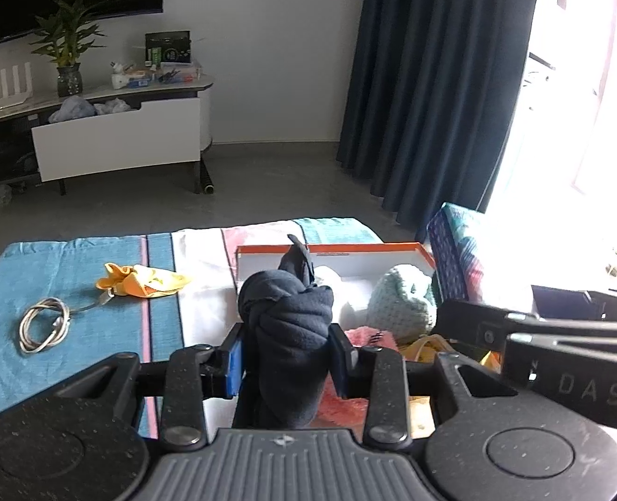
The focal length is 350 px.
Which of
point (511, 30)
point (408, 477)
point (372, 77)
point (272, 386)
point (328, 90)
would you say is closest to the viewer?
point (408, 477)

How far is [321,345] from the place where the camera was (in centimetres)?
12.1

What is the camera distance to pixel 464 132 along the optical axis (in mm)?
936

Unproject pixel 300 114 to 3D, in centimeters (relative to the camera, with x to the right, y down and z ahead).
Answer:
(-3.1, -65.1, 157.8)

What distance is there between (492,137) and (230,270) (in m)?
0.836

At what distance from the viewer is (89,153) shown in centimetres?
93.2

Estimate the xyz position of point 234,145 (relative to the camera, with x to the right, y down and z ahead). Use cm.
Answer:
(-34.5, -49.5, 155.9)

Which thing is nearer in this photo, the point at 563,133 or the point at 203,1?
the point at 203,1

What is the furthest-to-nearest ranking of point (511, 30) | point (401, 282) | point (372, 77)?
1. point (372, 77)
2. point (511, 30)
3. point (401, 282)

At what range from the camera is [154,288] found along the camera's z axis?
34.2 cm

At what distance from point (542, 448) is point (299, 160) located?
1.644 meters

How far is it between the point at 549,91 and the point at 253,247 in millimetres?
1932

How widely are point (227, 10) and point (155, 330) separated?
53.81 inches

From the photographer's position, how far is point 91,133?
896 millimetres

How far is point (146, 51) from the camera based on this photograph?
109.9 centimetres

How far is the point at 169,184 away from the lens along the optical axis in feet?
4.285

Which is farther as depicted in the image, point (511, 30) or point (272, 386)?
point (511, 30)

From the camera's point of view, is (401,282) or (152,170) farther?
(152,170)

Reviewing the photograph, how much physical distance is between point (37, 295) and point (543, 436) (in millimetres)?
445

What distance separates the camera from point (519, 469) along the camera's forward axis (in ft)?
0.152

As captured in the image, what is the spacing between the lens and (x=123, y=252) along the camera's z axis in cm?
38.9

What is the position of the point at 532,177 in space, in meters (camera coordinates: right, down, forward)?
(1.336, -0.431, 1.726)

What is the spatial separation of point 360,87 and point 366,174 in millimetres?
382
